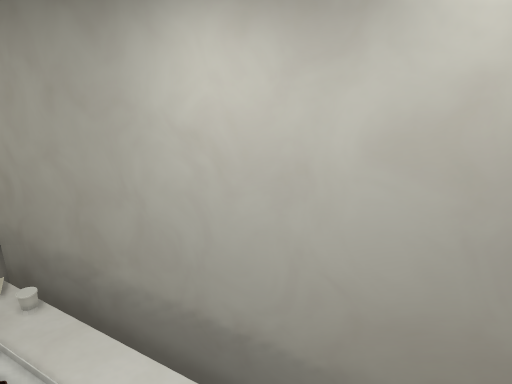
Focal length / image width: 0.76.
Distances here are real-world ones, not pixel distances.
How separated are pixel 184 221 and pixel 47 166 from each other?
108.6 cm

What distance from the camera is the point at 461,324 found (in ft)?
4.117

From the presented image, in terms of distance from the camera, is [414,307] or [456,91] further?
[414,307]

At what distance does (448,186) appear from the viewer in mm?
1161

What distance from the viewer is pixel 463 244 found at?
1.184m

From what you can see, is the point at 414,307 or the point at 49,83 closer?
the point at 414,307

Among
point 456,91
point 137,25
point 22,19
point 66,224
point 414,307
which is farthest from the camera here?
point 66,224

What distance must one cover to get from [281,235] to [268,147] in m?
0.352

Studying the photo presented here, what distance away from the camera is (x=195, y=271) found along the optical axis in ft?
6.161

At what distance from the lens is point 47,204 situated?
2.458 metres

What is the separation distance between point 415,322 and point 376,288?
16.6 centimetres

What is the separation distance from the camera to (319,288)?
1.515 meters

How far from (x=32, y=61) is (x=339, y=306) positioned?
6.608 ft

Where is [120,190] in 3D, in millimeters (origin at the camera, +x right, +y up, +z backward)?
(-700, 8, -2018)

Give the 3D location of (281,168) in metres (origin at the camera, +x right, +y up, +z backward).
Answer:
(0.095, 0.088, -1.457)

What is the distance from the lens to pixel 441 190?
1.175 metres

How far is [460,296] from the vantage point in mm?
1232

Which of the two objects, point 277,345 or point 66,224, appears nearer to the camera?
point 277,345

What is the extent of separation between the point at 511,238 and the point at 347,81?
0.662 meters

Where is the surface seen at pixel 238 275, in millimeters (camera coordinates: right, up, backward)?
(-78, -370, -1731)

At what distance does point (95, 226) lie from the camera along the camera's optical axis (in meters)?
2.235

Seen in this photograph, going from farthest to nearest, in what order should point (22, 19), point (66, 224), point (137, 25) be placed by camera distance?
point (66, 224) → point (22, 19) → point (137, 25)

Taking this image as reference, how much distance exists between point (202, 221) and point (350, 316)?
0.743m
